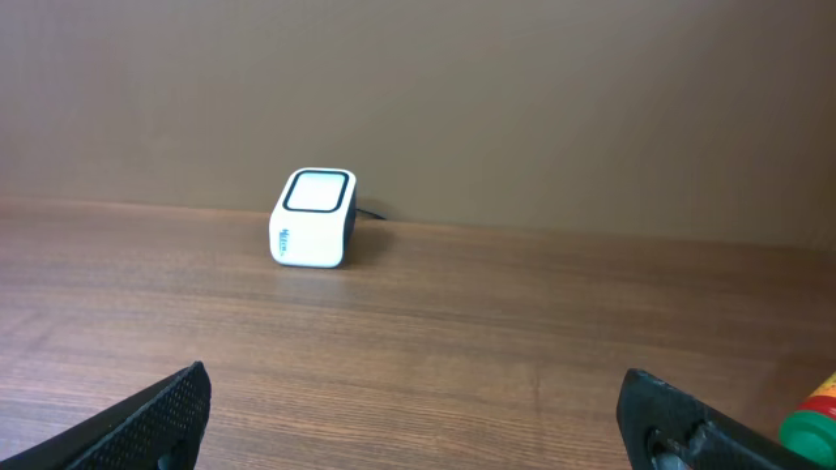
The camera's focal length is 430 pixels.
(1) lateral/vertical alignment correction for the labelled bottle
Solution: Right 25.2 centimetres; down 15.5 centimetres
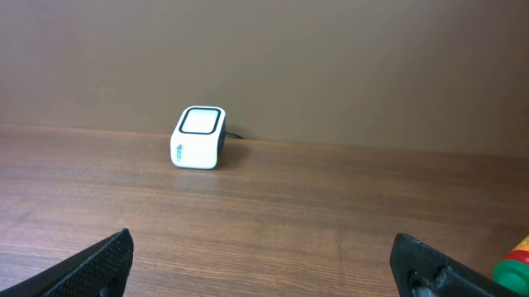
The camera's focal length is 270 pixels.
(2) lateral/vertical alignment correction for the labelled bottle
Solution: Right 25.2 centimetres; down 15.5 centimetres
